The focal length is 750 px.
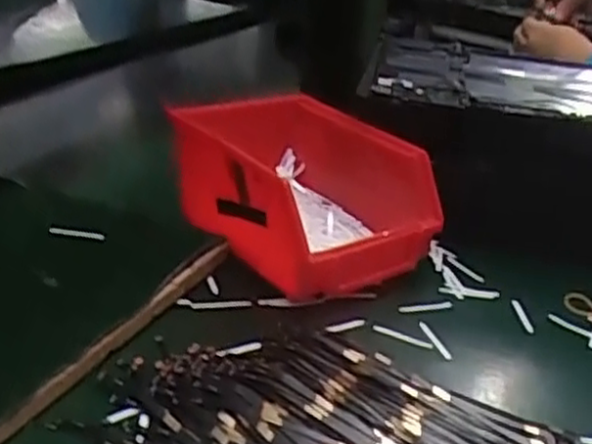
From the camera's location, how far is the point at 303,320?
0.389 metres

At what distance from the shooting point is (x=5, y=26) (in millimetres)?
1582

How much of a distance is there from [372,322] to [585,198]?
172 millimetres

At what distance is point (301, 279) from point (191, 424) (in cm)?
10.7

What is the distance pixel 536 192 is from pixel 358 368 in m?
0.190

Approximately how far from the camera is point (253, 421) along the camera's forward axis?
310 millimetres

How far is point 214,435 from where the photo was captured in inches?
11.94

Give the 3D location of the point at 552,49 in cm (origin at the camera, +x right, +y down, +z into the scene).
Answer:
(30.9, -20.8, 89.3)

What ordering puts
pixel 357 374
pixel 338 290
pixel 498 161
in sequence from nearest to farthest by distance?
pixel 357 374, pixel 338 290, pixel 498 161

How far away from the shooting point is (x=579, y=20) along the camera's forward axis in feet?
3.241

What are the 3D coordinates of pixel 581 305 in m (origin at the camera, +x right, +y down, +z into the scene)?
(0.167, 0.049, 0.434)

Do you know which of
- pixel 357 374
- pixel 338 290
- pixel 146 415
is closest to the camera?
pixel 146 415

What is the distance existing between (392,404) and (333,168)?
0.203 m

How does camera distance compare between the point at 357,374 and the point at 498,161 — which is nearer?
the point at 357,374

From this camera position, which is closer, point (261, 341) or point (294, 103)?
point (261, 341)

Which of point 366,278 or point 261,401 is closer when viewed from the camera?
point 261,401

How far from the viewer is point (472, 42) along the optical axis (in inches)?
45.57

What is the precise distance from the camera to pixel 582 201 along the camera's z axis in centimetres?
46.6

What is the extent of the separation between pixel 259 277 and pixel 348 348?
76 mm

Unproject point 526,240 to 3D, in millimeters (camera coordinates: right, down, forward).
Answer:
(152, 12, 490)

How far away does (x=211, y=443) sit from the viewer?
300 mm

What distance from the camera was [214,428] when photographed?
0.306 meters

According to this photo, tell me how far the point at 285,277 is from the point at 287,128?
138 mm
